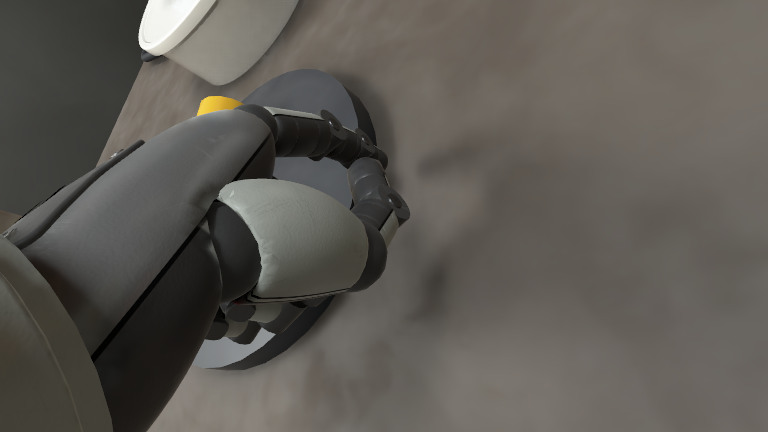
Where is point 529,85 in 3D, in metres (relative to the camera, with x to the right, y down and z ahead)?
(0.058, -0.052, 0.172)

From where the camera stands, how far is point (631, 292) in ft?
0.408

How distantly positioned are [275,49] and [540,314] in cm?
28.1

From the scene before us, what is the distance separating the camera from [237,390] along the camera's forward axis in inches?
8.57

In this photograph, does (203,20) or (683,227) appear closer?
(683,227)

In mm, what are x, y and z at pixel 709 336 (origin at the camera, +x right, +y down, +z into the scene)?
(83, 31, 110)

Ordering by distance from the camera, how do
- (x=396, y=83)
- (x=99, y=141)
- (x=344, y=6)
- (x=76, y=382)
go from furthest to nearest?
(x=99, y=141), (x=344, y=6), (x=396, y=83), (x=76, y=382)

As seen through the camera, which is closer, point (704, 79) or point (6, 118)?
point (704, 79)

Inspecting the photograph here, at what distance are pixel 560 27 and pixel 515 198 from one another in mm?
74

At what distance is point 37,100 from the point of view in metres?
2.486

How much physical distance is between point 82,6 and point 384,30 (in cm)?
321.2

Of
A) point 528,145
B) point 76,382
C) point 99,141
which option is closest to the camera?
point 76,382

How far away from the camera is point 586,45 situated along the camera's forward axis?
162 millimetres

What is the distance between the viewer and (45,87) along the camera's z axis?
98.82 inches

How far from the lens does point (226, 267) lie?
0.240 ft

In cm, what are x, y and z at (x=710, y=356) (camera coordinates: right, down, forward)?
(8.2, 3.5, 10.9)

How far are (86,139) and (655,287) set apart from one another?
10.598ft

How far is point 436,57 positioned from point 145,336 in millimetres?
191

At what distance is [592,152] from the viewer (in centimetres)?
14.6

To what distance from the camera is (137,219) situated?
63 millimetres

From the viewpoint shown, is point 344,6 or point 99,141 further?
point 99,141

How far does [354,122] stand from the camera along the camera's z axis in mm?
211

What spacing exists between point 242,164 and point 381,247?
39 mm
